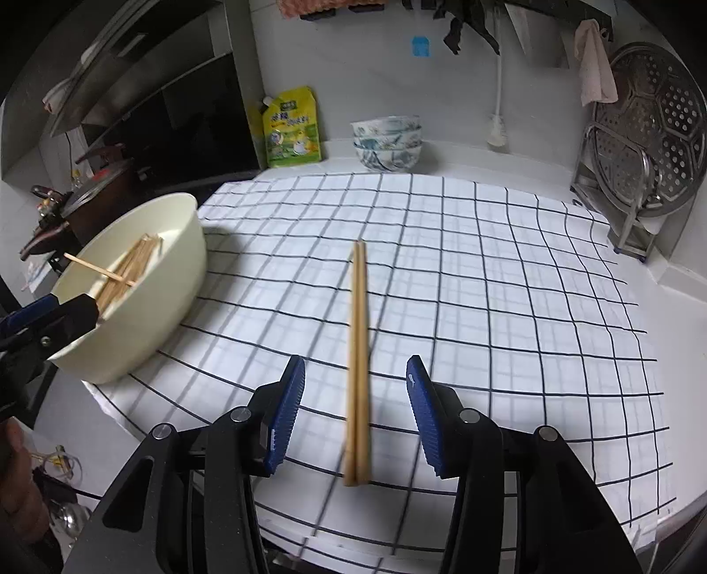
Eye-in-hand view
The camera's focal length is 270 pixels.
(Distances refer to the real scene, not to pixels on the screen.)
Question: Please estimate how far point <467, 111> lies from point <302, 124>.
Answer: Around 12.9in, point to point.

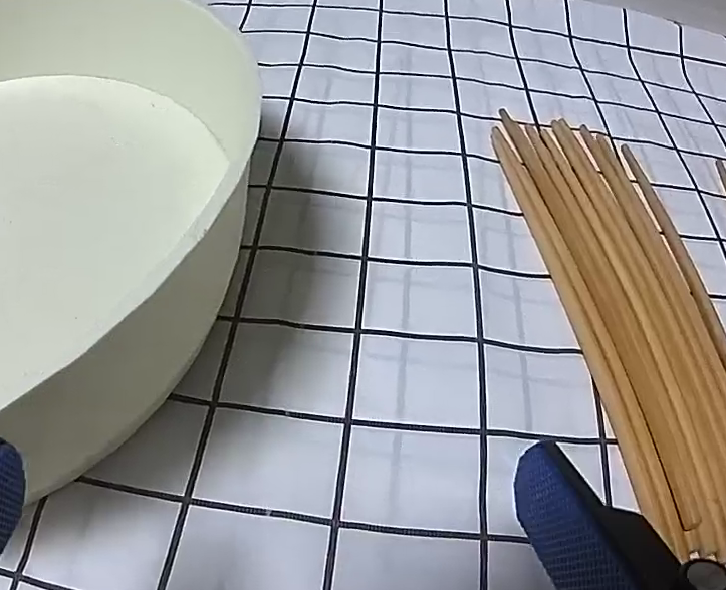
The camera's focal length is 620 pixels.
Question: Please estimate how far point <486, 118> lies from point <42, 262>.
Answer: Around 9.6in, point to point.

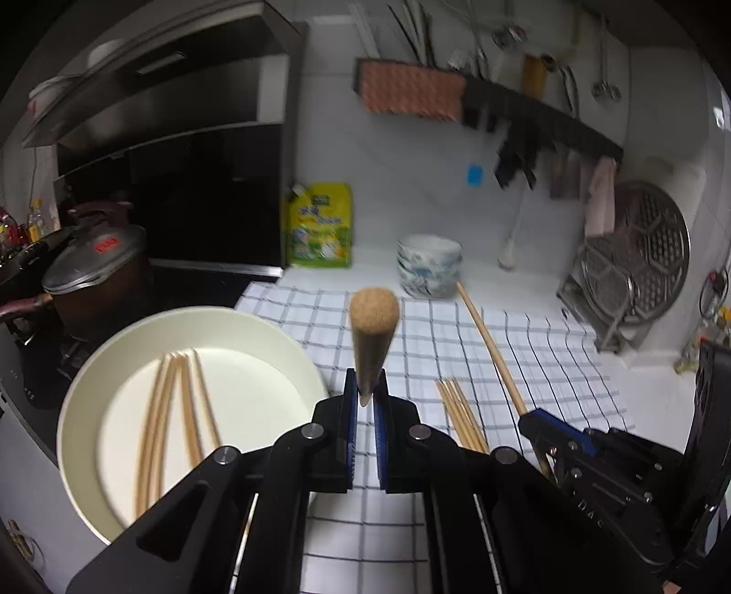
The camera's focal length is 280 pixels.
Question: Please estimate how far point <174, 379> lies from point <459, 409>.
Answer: Around 13.6in, point to point.

